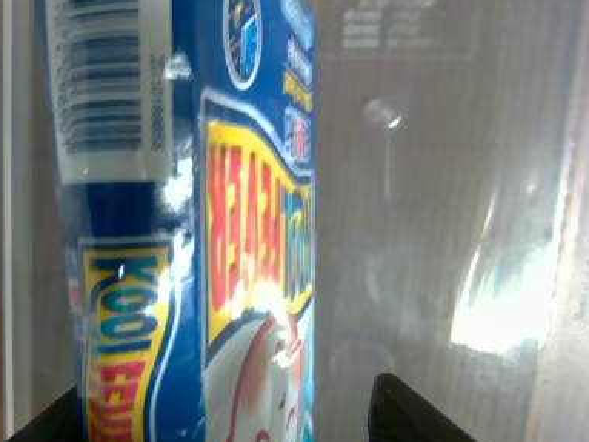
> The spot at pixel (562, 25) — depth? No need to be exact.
Around 16 centimeters.
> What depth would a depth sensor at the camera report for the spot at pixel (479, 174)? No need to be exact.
About 17 centimeters from the camera.
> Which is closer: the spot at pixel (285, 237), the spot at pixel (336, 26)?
It's the spot at pixel (285, 237).
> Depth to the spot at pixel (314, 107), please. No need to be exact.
Roughly 16 centimeters.
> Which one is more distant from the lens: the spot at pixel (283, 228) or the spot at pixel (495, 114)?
Looks like the spot at pixel (495, 114).
